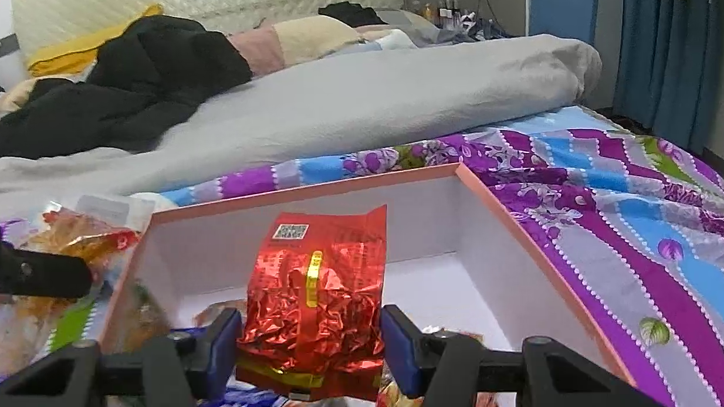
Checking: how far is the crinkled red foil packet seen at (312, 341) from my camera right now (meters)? The crinkled red foil packet seen at (312, 341) sits about 0.132 m away.
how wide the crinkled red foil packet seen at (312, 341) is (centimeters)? Around 4.4 cm across.
